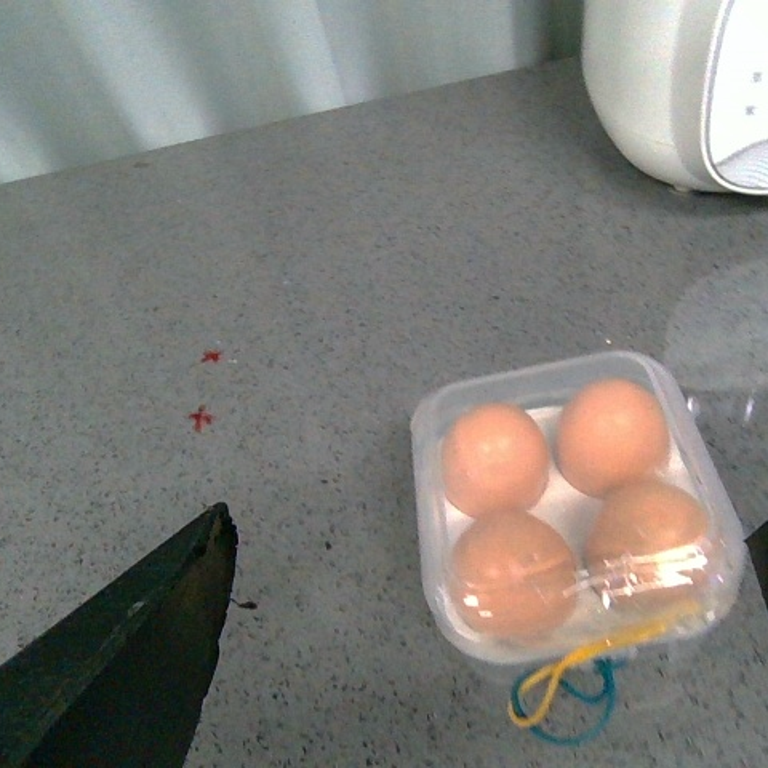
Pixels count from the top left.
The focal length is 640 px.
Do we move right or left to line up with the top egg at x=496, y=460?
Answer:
Right, no doubt.
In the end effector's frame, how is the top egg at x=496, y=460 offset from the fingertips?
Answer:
It's 1.3 cm to the right, 6.1 cm down and 10.3 cm forward.
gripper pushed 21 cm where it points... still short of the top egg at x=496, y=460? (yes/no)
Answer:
No
